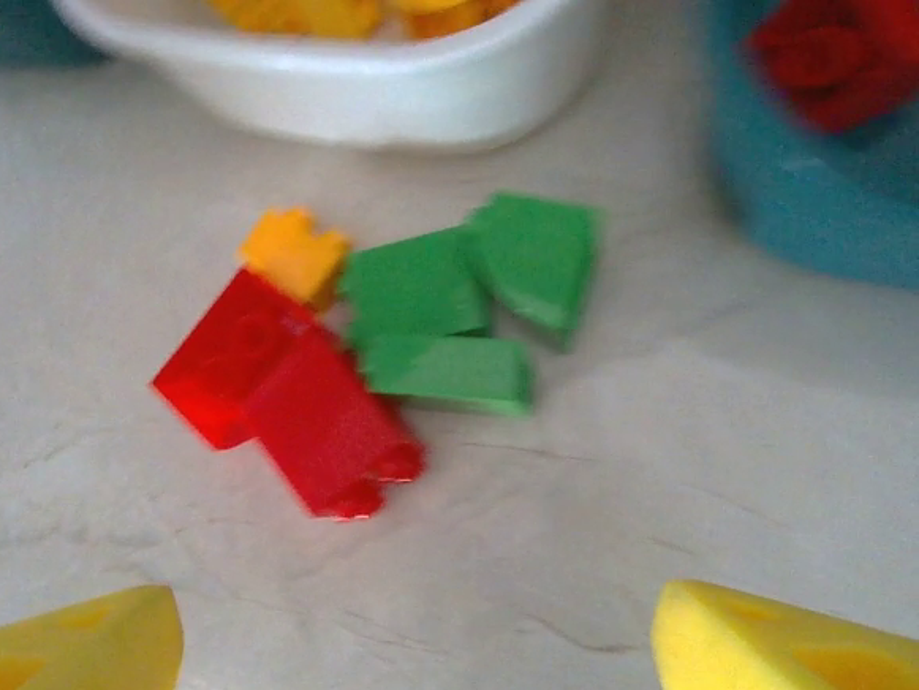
Of the orange-yellow brick at 302,261 and the green lego at 456,372, the object farther from the gripper's fingertips is the orange-yellow brick.
Given the red lego at 337,442 and the white container at 478,87, the object closer to the gripper's fingertips is the red lego.
